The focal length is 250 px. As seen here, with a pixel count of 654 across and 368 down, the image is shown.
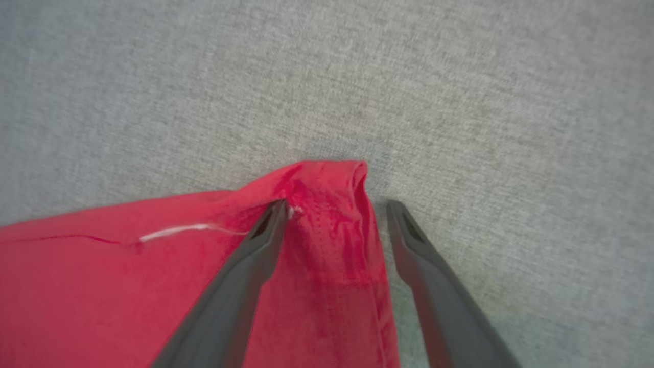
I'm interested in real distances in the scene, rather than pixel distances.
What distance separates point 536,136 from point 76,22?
189 millimetres

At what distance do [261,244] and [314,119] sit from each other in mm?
47

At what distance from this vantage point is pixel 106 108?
0.102 meters

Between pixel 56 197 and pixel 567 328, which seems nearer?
pixel 567 328

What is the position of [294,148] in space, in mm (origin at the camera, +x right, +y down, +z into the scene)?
(-12, -12, 94)

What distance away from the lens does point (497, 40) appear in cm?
8.3

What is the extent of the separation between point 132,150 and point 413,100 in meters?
0.113

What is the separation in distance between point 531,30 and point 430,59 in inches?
1.38

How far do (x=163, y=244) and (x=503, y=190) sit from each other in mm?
134

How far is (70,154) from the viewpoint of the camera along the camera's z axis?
0.107m

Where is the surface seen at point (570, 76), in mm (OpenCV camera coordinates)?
(83, -36, 81)

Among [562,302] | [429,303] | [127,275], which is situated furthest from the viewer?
[127,275]

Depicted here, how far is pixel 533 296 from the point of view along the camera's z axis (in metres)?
0.089

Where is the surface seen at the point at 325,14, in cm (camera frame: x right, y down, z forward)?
(0.0, -6.0, 8.9)

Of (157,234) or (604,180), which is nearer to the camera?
(604,180)

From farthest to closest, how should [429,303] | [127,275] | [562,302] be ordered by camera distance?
1. [127,275]
2. [562,302]
3. [429,303]

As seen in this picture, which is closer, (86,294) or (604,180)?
(604,180)

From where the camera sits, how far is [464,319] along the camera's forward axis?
5.8cm

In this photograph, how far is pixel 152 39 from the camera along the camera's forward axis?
0.097m

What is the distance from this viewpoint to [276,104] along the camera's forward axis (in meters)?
0.093

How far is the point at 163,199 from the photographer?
0.103m

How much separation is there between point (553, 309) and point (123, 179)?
0.583 feet

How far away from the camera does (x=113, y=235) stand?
4.19 inches
